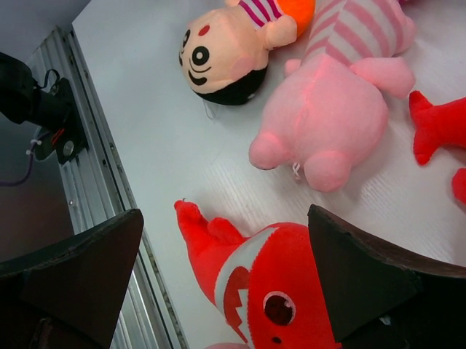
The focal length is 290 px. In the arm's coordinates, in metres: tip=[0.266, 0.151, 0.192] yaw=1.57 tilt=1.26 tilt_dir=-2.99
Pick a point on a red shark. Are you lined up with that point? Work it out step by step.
Red shark: pixel (259, 279)
Spot straight below the gripper: (276, 234)
Error right in the image ~ -0.012 m
Error up in the image ~ -0.032 m
Image right, in the arm's axes = (cos(yaw), sin(yaw)) = (cos(1.57), sin(1.57)) = (0.001, 1.000)
Image up, in the arm's axes = (-sin(yaw), cos(yaw)) = (-1.000, 0.001)
Move = error right * image right + error up * image up = -0.012 * (0.001, 1.000) + (-0.032) * (-1.000, 0.001) = (0.032, -0.012) m
Target = tip + move = (0.266, 0.151) + (0.032, -0.012) = (0.298, 0.139) m
Length of the move = sqrt(0.032**2 + (-0.012)**2) = 0.034 m
Lined up (within 0.02 m)? 0.034 >= 0.02, so no
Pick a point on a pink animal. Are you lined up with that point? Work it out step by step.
Pink animal: pixel (325, 118)
Spot straight below the gripper: (276, 234)
Error right in the image ~ 0.047 m
Error up in the image ~ 0.093 m
Image right, in the arm's axes = (cos(yaw), sin(yaw)) = (cos(1.57), sin(1.57)) = (0.001, 1.000)
Image up, in the arm's axes = (-sin(yaw), cos(yaw)) = (-1.000, 0.001)
Move = error right * image right + error up * image up = 0.047 * (0.001, 1.000) + 0.093 * (-1.000, 0.001) = (-0.093, 0.047) m
Target = tip + move = (0.266, 0.151) + (-0.093, 0.047) = (0.173, 0.198) m
Length of the move = sqrt((-0.093)**2 + 0.047**2) = 0.104 m
Lined up (within 0.02 m)? 0.104 >= 0.02, so no
